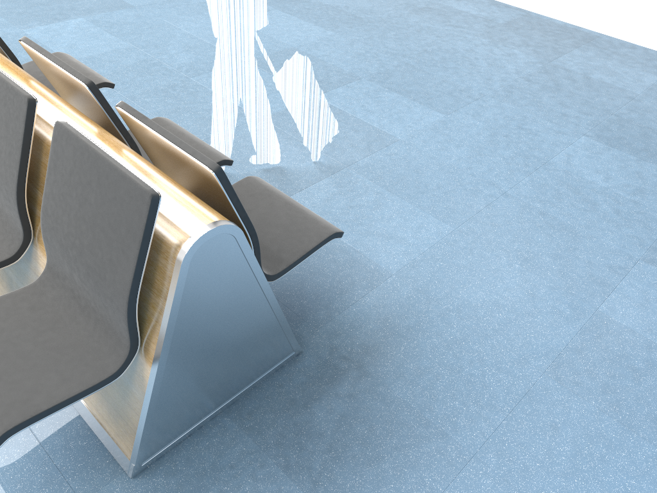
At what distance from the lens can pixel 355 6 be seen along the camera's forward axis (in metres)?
5.38

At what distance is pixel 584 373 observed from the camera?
7.17 ft

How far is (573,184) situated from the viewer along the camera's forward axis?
322cm

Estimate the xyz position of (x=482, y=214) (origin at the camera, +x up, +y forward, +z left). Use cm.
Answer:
(16, 294, -80)

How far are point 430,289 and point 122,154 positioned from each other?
1402mm

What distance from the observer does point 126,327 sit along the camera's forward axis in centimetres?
154

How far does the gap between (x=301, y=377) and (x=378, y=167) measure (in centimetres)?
151

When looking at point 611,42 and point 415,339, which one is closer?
point 415,339

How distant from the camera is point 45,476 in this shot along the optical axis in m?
1.74

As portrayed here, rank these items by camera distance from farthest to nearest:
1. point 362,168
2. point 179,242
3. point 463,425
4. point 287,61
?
1. point 362,168
2. point 287,61
3. point 463,425
4. point 179,242

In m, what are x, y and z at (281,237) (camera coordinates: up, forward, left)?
(0.03, 2.07, 0.17)

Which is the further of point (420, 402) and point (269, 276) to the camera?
point (420, 402)

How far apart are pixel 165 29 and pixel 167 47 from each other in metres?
0.40

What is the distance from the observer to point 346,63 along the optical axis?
433 centimetres

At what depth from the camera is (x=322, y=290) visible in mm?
2434

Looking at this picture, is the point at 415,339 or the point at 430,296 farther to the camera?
the point at 430,296

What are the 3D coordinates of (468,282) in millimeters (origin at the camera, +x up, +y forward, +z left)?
(-161, 2534, -624)

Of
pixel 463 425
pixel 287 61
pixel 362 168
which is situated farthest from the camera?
pixel 362 168

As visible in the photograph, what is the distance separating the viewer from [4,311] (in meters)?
1.71

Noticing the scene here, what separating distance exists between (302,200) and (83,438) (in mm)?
1530

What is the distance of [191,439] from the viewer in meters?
1.86

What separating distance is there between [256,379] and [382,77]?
9.23ft

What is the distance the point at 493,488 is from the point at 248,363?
2.90 feet
